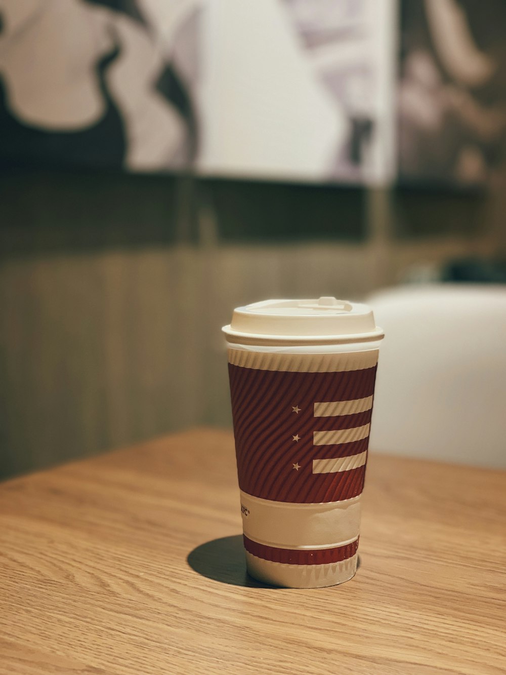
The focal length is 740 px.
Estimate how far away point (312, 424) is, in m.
0.479
